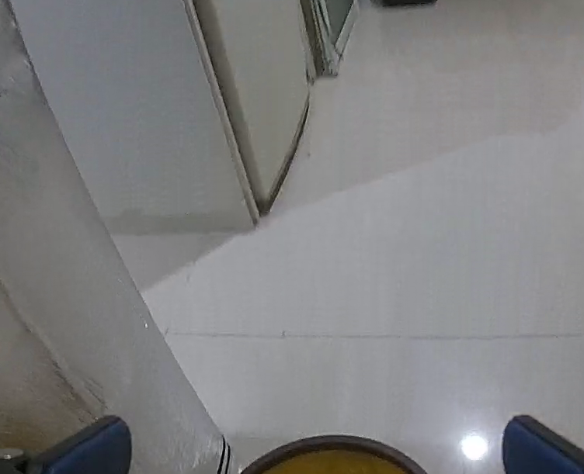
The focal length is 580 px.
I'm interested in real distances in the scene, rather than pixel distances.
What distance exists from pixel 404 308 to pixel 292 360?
22.6cm

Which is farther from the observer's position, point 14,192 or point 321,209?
point 321,209

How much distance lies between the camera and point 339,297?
1.097 metres

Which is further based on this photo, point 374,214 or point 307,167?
point 307,167

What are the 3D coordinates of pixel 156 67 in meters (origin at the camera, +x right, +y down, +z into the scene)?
(-0.264, -0.331, 1.070)

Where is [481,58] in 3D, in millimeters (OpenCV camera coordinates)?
(602, -585, 1738)

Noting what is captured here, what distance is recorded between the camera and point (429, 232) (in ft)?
3.873

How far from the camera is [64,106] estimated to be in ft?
3.854

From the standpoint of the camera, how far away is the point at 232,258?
125.1 cm

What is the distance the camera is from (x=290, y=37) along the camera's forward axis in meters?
1.476

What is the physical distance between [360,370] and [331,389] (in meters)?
0.060

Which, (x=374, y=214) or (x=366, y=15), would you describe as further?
(x=366, y=15)

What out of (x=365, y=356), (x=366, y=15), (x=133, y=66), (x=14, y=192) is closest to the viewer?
(x=14, y=192)

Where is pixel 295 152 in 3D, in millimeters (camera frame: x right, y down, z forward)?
(8, -223, 1517)

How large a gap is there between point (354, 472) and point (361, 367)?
0.360 m

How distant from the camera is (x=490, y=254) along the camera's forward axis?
109.3 cm

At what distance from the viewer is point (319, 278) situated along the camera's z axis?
1.149 meters

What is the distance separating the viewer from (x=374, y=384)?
93.0 centimetres

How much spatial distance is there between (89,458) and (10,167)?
0.405m

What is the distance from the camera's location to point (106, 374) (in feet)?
1.862

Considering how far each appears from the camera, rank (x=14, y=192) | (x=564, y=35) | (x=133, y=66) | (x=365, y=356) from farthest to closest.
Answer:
(x=564, y=35), (x=133, y=66), (x=365, y=356), (x=14, y=192)

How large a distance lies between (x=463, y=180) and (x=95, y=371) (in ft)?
3.227

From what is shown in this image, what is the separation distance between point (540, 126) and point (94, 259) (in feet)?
3.991
